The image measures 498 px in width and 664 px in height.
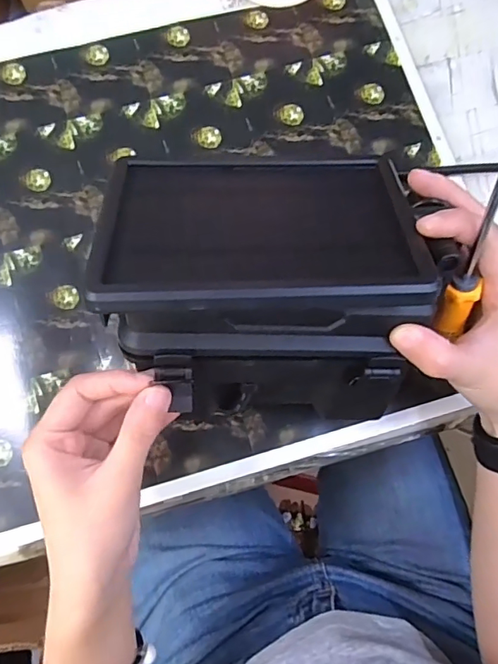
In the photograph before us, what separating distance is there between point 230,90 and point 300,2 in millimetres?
113

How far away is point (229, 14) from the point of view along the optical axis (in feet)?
1.501

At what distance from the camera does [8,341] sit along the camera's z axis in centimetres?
38.9

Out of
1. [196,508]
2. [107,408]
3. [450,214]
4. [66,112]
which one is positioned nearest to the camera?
[450,214]

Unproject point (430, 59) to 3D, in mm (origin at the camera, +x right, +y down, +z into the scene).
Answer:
(159, -240, 445)

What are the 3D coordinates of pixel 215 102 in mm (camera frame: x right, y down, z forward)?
(-29, -197, 434)

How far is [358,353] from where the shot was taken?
0.902 ft

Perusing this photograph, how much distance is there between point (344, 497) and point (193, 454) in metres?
0.247

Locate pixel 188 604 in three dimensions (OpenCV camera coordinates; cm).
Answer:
(-5.7, 25.5, 47.3)

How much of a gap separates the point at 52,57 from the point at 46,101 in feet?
0.142

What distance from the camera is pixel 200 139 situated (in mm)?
426

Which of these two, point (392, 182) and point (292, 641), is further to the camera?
point (292, 641)

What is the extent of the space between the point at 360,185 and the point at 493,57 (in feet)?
0.892

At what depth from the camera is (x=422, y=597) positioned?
1.529 ft

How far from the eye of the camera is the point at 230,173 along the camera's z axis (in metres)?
0.296

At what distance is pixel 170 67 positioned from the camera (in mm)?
440

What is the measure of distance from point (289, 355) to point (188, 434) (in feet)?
0.452

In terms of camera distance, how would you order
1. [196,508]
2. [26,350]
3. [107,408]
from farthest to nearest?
[196,508] > [26,350] > [107,408]

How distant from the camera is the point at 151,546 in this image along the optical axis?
517mm

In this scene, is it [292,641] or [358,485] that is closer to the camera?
[292,641]

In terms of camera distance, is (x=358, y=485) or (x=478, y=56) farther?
(x=358, y=485)

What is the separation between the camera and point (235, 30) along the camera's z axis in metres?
0.452

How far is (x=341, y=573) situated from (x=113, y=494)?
0.308 m
